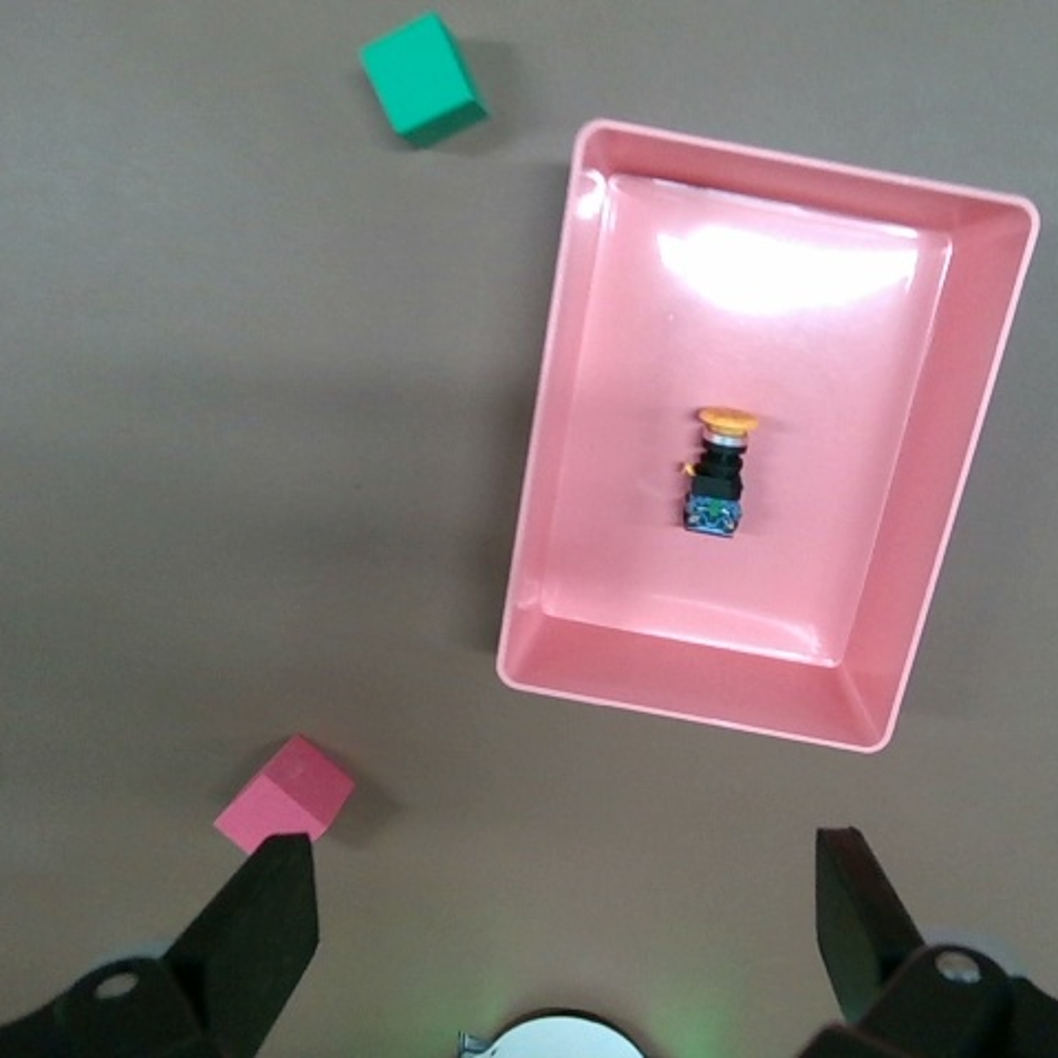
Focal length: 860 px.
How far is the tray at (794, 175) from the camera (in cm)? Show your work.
True size: about 32.4 cm
Opposite edges: (705, 721), (811, 162)
Size in the image = sqrt((811 - 705)^2 + (721 - 162)^2) = 569 px
Distance = focal length * true size / size in the image = 860 * 32.4 / 569 = 49.0 cm
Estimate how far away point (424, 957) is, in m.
0.696
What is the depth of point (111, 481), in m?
0.600
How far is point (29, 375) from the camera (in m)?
0.583
